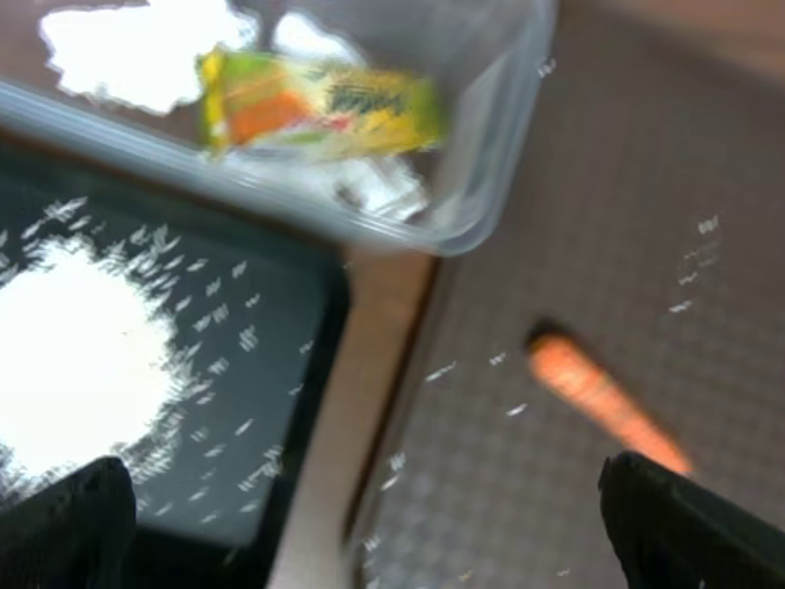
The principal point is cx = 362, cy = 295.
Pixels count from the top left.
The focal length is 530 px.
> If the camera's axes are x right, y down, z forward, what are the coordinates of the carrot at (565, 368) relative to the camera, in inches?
(4.7, 1.7, 12.4)
